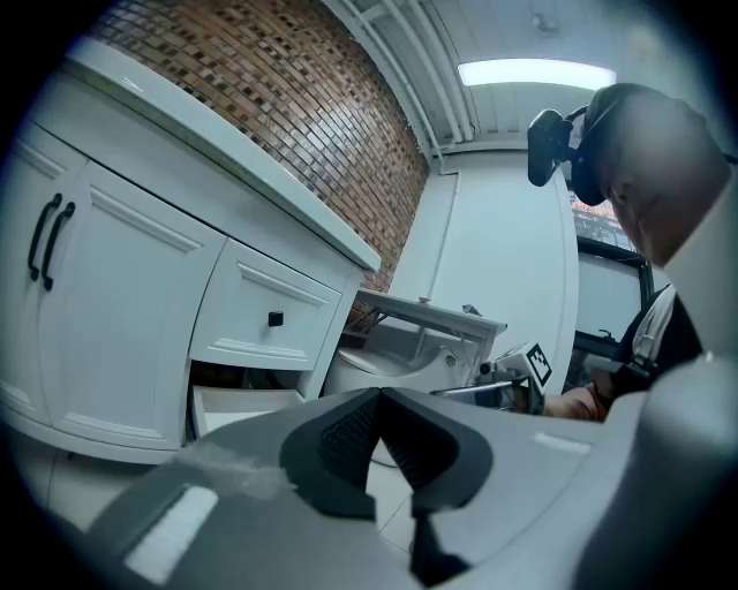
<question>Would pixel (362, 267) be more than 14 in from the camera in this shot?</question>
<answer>Yes</answer>
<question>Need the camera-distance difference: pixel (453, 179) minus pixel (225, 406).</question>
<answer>45.7 in</answer>
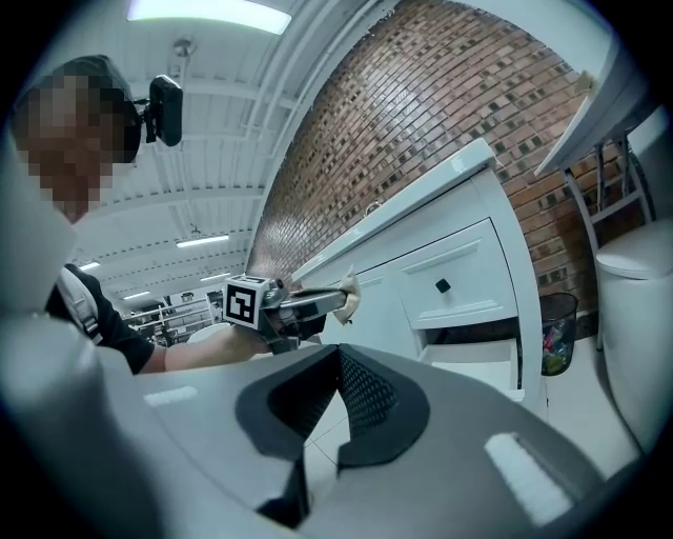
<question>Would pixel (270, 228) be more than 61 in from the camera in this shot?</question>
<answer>Yes</answer>
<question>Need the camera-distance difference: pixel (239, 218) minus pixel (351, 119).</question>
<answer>85.1 in</answer>
